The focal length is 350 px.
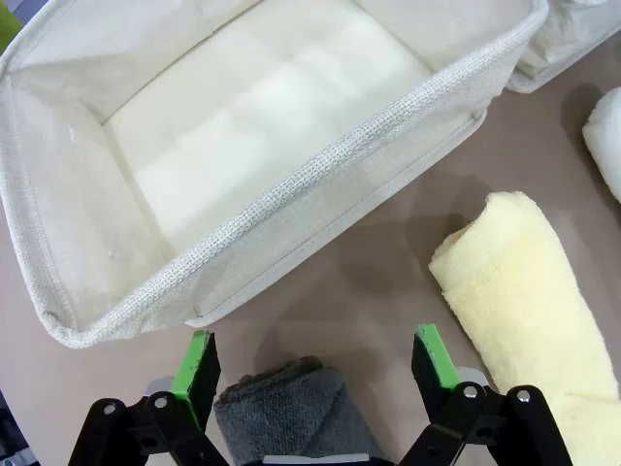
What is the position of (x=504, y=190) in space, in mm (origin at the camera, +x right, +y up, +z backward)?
(143, 35, -230)

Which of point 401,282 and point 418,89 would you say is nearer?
point 418,89

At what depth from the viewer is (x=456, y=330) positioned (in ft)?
0.740

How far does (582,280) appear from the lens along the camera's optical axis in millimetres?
214

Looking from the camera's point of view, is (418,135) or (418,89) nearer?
(418,89)

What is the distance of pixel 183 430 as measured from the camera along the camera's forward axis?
0.082 metres

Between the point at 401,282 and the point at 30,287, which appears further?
the point at 401,282

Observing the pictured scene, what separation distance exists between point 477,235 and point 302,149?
0.140 m

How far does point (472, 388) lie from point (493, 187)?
0.181 m

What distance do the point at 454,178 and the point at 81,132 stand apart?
28.3cm

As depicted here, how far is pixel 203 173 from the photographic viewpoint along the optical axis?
0.848 ft

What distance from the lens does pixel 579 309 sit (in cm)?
15.5

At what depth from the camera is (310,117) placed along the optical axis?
0.252 metres

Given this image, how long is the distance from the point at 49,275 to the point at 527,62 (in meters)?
0.326

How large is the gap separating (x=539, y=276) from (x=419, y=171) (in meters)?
0.111

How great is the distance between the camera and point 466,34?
0.178 m

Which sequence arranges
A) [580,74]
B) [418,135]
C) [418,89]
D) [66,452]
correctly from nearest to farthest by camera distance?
[418,89] < [418,135] < [580,74] < [66,452]

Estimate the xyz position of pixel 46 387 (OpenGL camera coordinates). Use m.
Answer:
(-0.270, -0.153, -0.265)

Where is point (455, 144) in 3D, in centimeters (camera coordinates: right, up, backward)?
(10.5, 6.8, -23.2)

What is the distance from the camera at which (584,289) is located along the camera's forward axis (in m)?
0.213

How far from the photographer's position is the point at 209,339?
129 mm

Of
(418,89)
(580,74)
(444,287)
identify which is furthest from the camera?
(580,74)

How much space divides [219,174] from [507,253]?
0.202m
